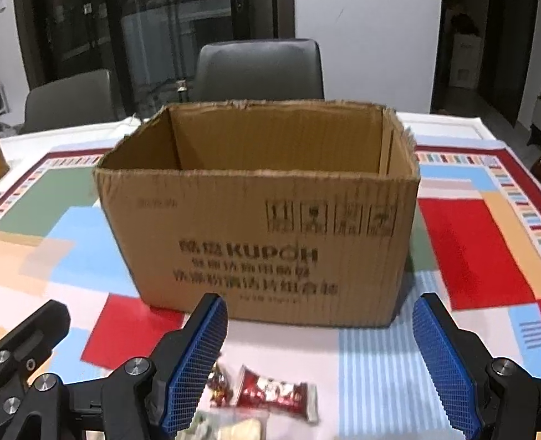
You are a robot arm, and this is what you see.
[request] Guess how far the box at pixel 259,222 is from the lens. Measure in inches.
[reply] Around 8.6 inches.
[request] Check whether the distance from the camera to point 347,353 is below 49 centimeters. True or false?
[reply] True.
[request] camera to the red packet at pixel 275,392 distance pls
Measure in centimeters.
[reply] Around 22.6 centimeters.
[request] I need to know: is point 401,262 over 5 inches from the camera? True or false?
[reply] True.
